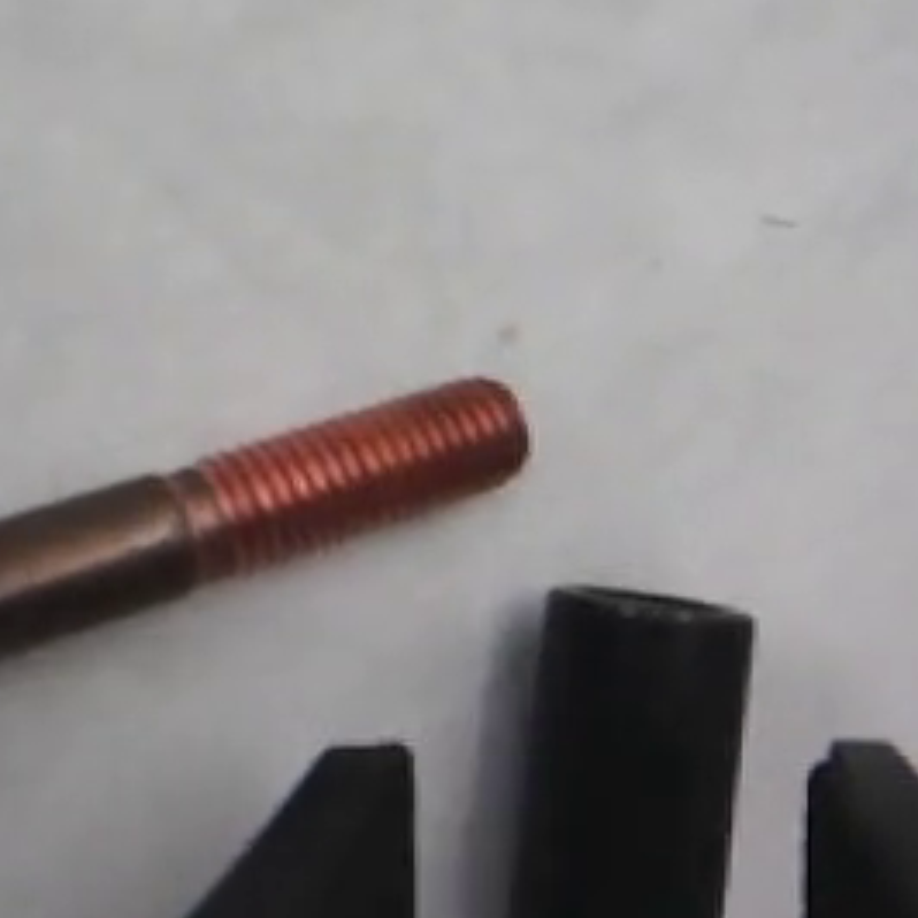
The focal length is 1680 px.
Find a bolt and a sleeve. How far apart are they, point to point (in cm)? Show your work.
Bolt: pixel (12, 598), depth ≈ 12.0 cm
Sleeve: pixel (629, 909), depth ≈ 13.3 cm
Offset in the image plane ≈ 5.1 cm
Depth offset = 13.3 − 12.0 = 1.3 cm
Straight-line distance = √(offset in the image plane² + depth offset²) = √(5.1² + 1.3²) = 5.3 cm
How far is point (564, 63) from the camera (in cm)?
15.1
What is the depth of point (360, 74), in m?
0.142
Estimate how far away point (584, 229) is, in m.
0.151
